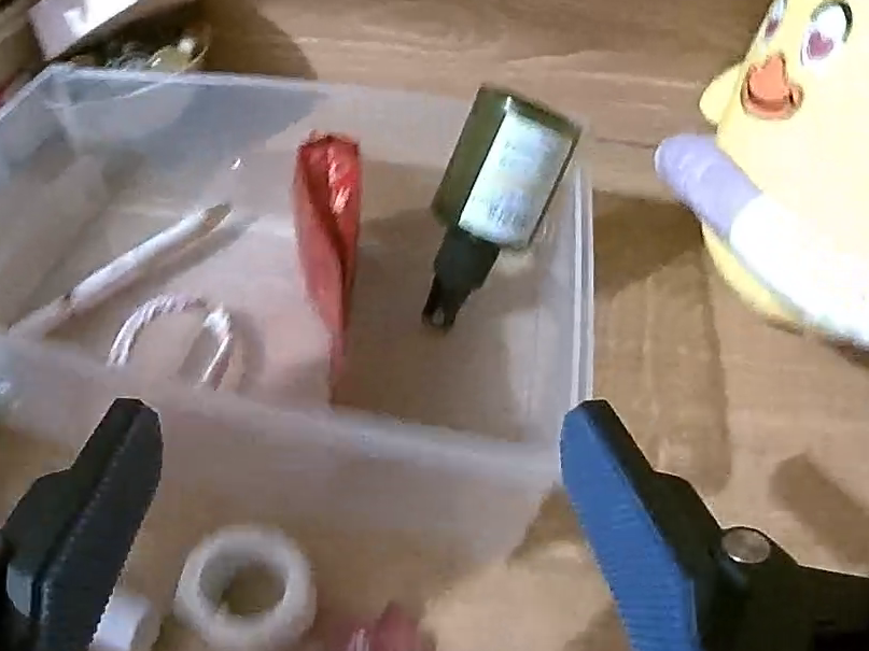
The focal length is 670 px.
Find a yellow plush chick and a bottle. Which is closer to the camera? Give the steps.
Yellow plush chick: pixel (868, 104), depth ~ 17.6 cm
Bottle: pixel (509, 158), depth ~ 22.4 cm
Comparison: 17.6 < 22.4
Closer: yellow plush chick
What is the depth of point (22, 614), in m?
0.060
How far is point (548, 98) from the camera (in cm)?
36.6
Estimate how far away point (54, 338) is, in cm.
27.4
